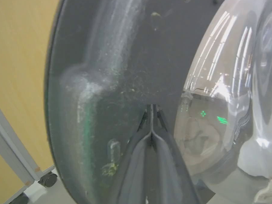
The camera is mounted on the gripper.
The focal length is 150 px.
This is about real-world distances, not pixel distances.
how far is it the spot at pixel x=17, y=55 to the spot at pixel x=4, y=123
7.9 inches
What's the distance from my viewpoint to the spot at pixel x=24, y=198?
24.4 inches
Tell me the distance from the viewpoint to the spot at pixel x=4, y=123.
17.8 inches
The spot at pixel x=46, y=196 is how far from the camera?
25.7 inches
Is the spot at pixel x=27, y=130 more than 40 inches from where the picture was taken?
no
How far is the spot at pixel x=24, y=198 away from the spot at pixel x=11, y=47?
23.0 inches
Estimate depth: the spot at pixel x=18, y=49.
15.7 inches
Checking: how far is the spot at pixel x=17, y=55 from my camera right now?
15.9 inches
